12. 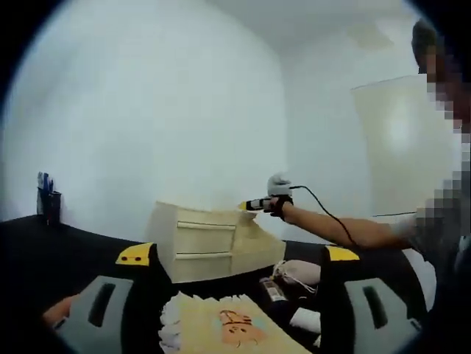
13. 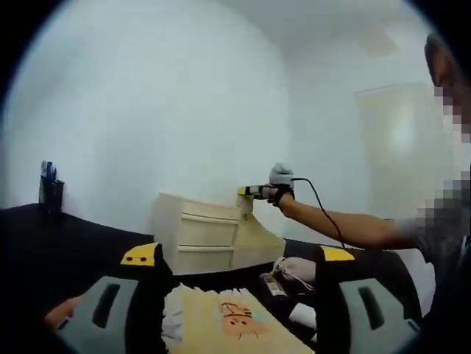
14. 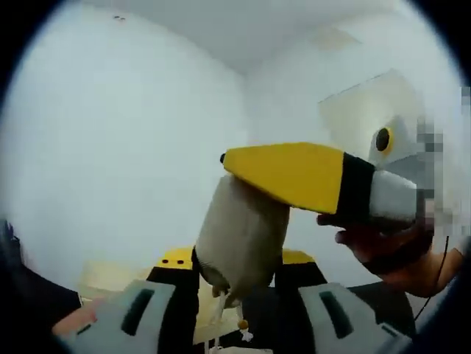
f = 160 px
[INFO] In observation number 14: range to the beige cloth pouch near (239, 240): 7.4cm
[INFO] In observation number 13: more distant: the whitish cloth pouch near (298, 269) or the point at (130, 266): The whitish cloth pouch near (298, 269)
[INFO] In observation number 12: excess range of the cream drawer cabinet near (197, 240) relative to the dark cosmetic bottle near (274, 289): 7.3cm
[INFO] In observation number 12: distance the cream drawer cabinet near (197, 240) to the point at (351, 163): 80.5cm
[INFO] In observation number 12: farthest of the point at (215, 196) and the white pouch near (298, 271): The point at (215, 196)
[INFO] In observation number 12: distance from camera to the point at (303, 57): 100.7cm
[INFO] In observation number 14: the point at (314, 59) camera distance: 78.7cm
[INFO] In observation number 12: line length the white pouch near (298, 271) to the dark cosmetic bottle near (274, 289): 9.5cm
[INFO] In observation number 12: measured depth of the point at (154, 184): 46.8cm
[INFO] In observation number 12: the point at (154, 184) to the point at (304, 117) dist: 98.3cm
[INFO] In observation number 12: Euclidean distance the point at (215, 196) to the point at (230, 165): 15.9cm
